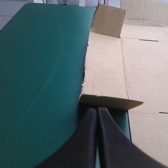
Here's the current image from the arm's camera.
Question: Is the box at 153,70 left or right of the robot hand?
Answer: Right.

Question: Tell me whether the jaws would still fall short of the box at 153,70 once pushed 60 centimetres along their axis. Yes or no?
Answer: No.

